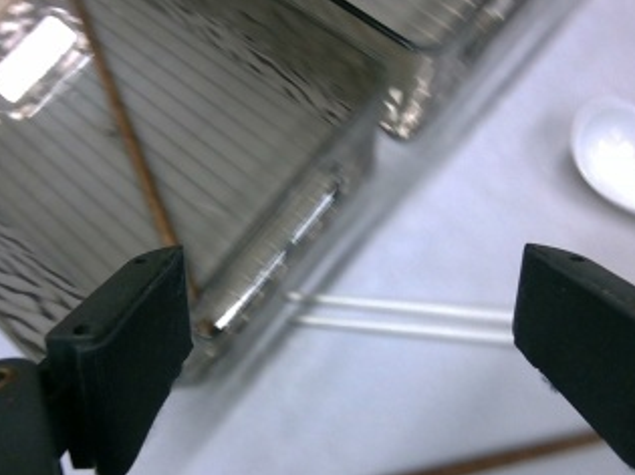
I want to know how far point column 228, row 337 is from point column 103, row 75. Answer in cm.

17.5 centimetres.

Please compute the straight-line distance between point column 97, row 381 and point column 128, row 256. Answer in cm.

17.7 centimetres.

What's the range from the camera to point column 128, row 256 (cm)?

22.7 centimetres.

camera to point column 228, row 337 distance pls
Answer in cm.

19.3 centimetres.

Could you figure out which of point column 97, row 381 and point column 103, row 75 is farther away?

Point column 103, row 75.

Depth of point column 200, row 105 from the viewer (cm)?

24.4 centimetres.

Which is nearest the camera out of point column 509, row 89 and point column 7, row 312?

Point column 7, row 312.

